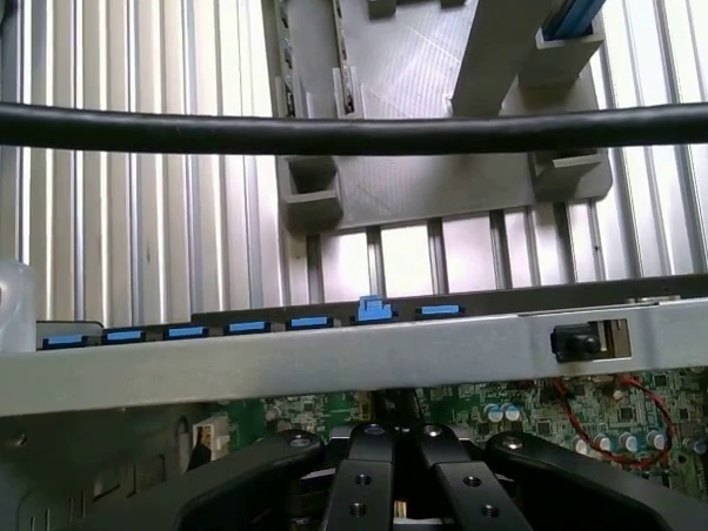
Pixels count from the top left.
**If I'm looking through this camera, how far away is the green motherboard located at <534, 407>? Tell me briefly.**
Approximately 0.260 metres.

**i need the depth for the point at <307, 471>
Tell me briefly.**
Estimated at 0.104 metres.

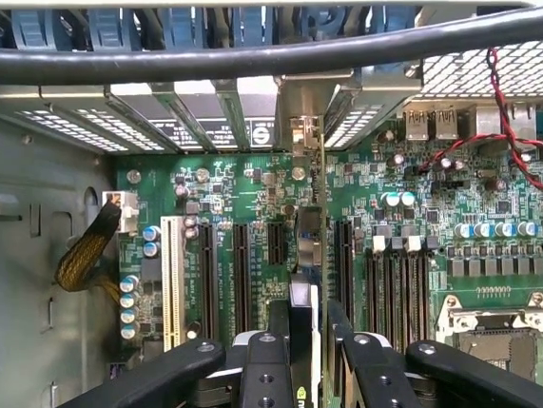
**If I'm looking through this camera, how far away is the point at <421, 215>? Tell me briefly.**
Approximately 0.232 metres.

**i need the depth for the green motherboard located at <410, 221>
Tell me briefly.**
Estimated at 0.232 metres.

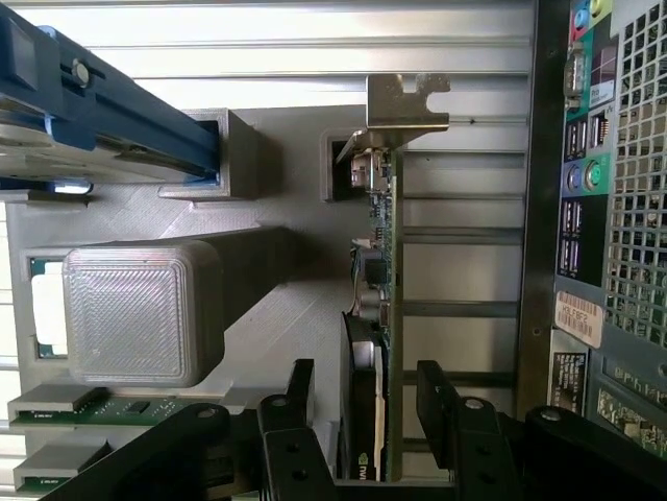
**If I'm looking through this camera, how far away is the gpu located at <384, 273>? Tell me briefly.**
Approximately 0.144 metres.

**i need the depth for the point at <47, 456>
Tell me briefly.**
Estimated at 0.219 metres.

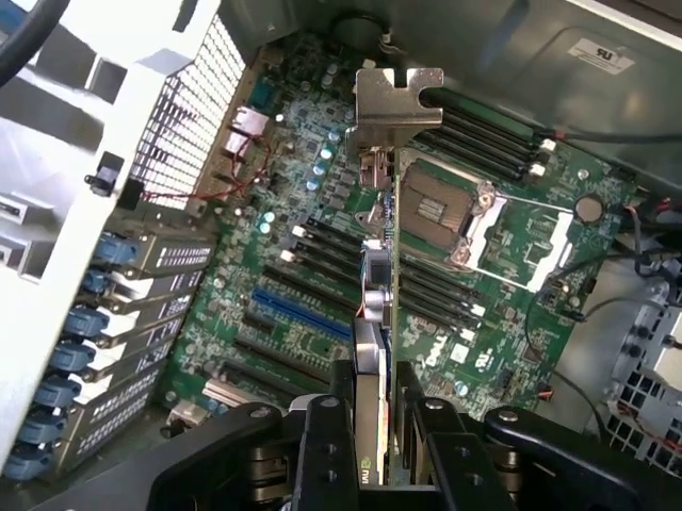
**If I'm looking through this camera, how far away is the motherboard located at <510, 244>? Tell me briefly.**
Approximately 0.329 metres.

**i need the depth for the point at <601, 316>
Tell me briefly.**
Estimated at 0.339 metres.

